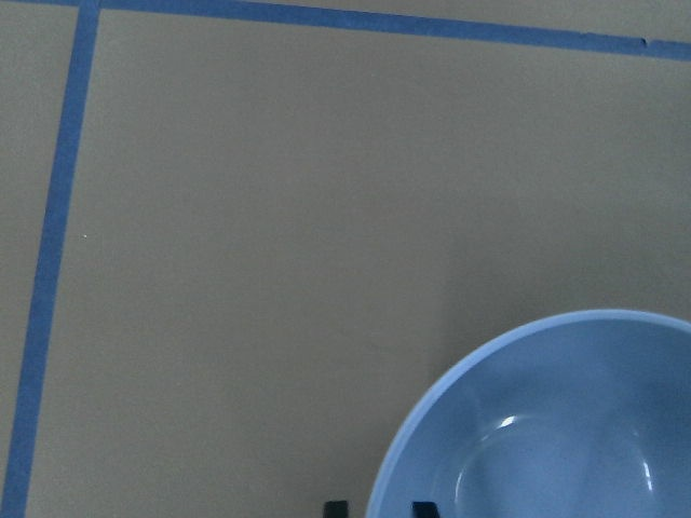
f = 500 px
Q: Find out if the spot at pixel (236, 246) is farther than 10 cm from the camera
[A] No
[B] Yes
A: [B] Yes
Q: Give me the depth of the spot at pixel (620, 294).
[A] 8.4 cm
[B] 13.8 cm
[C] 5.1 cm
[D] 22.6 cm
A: [D] 22.6 cm
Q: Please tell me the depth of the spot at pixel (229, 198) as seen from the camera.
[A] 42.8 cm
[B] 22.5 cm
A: [B] 22.5 cm
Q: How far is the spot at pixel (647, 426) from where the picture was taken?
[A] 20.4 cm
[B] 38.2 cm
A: [A] 20.4 cm
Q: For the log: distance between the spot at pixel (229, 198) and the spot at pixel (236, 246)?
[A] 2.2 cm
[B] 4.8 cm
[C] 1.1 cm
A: [A] 2.2 cm
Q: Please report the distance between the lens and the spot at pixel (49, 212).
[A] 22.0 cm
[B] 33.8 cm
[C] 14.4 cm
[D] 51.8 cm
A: [A] 22.0 cm
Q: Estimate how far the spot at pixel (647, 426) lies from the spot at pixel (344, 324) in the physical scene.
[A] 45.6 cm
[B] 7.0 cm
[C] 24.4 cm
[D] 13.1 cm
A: [D] 13.1 cm
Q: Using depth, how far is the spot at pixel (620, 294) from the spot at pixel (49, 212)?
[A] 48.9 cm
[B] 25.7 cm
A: [B] 25.7 cm
